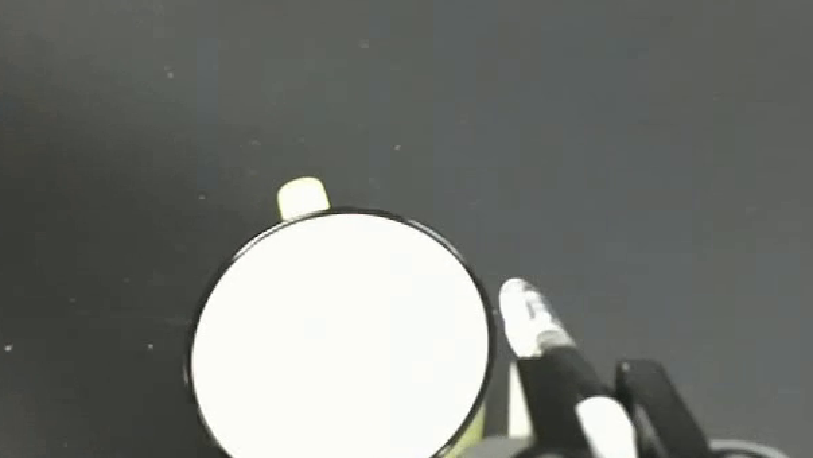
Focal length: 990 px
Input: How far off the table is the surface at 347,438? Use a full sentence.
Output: Measured up from the table, the surface at 347,438 is at 8.3 cm.
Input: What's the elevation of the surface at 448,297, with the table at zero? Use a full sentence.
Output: The surface at 448,297 is 8.7 cm above the table.
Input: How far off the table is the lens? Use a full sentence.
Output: The camera is 36.1 cm above the table.
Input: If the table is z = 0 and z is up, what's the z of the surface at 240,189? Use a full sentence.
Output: Relative to the table, the height of the surface at 240,189 is 0.0 cm.
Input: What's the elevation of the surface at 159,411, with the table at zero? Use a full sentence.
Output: Measured up from the table, the surface at 159,411 is at 0.0 cm.
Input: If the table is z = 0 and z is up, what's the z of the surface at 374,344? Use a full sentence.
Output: The surface at 374,344 is 8.3 cm above the table.
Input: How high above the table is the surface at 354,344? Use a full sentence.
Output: The surface at 354,344 is 8.3 cm above the table.
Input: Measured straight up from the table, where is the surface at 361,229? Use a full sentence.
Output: Measured up from the table, the surface at 361,229 is at 8.8 cm.
